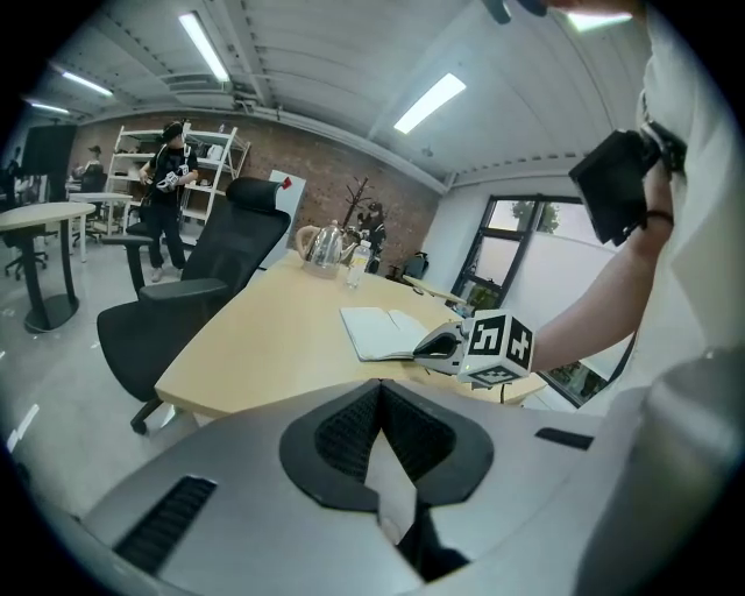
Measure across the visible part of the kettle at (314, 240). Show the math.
Actual size ≈ 22.8 cm
Endpoints: (298, 230), (343, 260)
Size in pixels = √((343 − 298)² + (260 − 230)²) = 54 px
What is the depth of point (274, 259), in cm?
248.0
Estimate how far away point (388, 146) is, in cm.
269.6
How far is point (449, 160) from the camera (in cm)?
259.4
